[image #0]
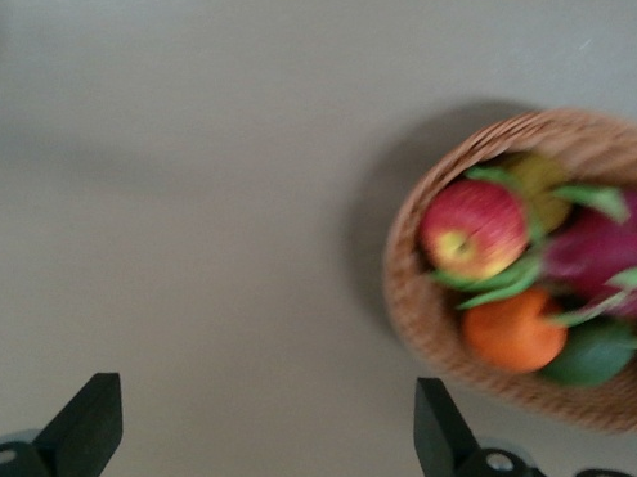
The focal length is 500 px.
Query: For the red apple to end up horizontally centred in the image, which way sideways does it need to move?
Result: left
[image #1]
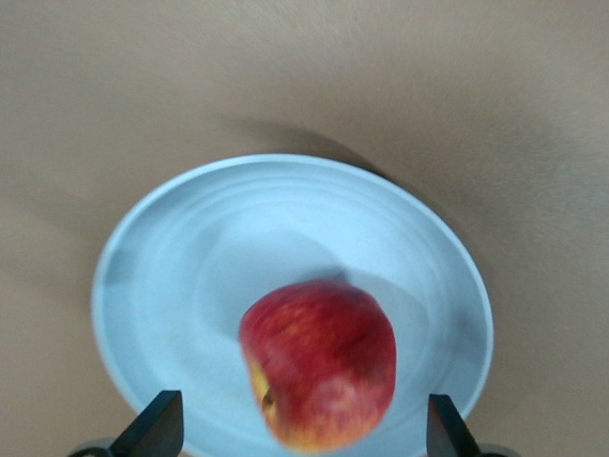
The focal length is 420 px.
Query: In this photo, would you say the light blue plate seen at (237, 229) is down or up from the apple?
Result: up
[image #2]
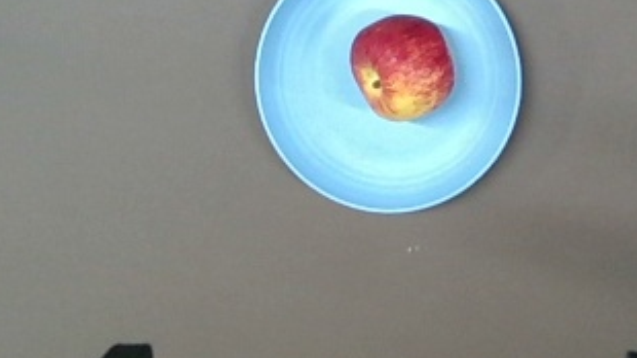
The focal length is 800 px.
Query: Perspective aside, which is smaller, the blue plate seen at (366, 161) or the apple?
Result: the apple
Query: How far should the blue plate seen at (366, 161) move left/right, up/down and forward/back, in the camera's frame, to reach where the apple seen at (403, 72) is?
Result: 1.3 inches right, 2.6 inches up, 3.0 inches back
